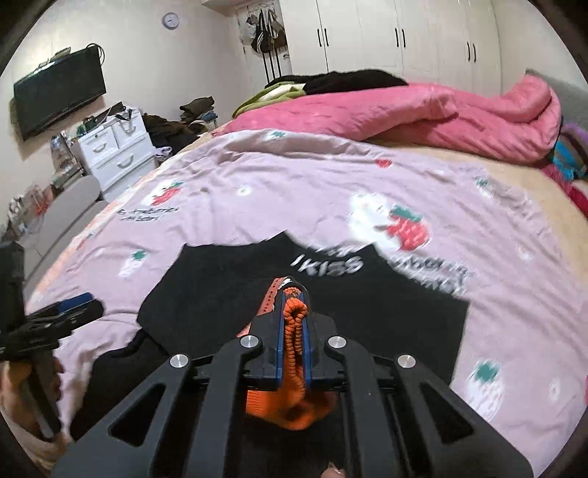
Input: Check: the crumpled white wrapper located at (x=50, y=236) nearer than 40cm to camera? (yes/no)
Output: not in the image
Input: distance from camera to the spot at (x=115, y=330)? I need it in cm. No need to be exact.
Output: 25cm
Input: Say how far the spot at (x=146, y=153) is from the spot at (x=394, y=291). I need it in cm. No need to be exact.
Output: 177cm
